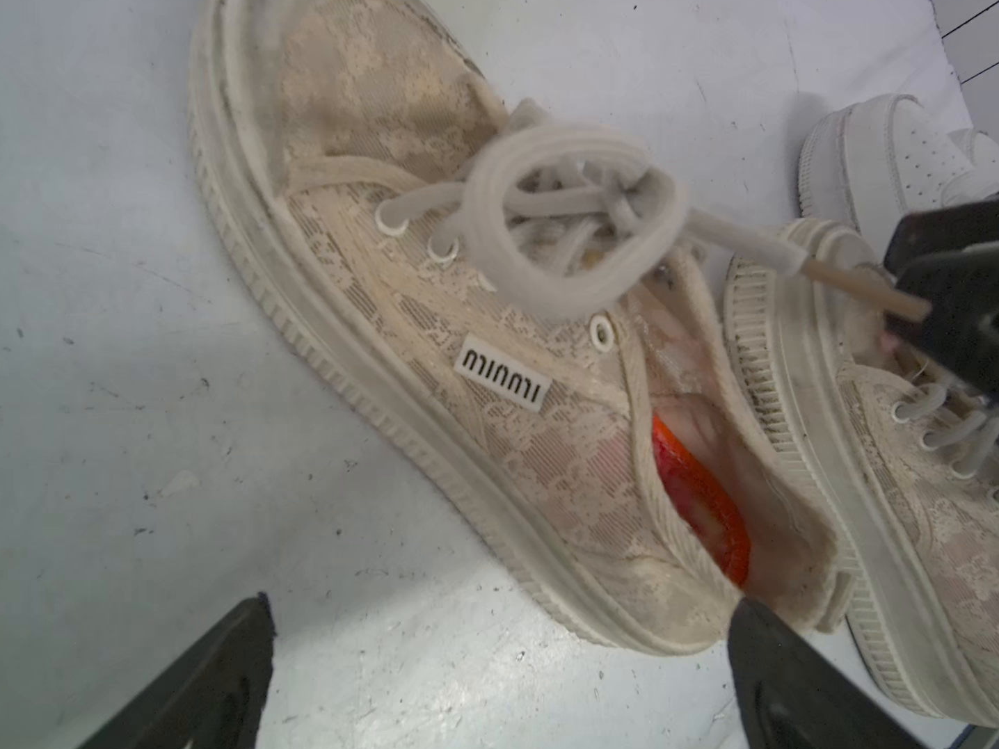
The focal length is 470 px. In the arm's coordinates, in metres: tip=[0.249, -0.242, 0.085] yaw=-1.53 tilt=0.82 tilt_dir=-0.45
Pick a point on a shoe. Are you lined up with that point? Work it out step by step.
Shoe: at (490, 356)
Going straight down, the gripper lands at: (392, 563)
Offset right in the image ≈ 0.012 m
Offset up in the image ≈ 0.057 m
Image right, in the arm's axes = (cos(yaw), sin(yaw)) = (cos(-1.53), sin(-1.53)) = (0.041, -0.999)
Image up, in the arm's axes = (-sin(yaw), cos(yaw)) = (0.999, 0.041)
Move = offset right × image right + offset up × image up = 0.012 × (0.041, -0.999) + 0.057 × (0.999, 0.041) = (0.057, -0.010) m
Target = tip + move = (0.249, -0.242) + (0.057, -0.010) = (0.306, -0.252) m
Length of the move = √(0.057² + (-0.010)²) = 0.058 m
Lined up (within 0.02 m)? 0.058 ≥ 0.02, so no
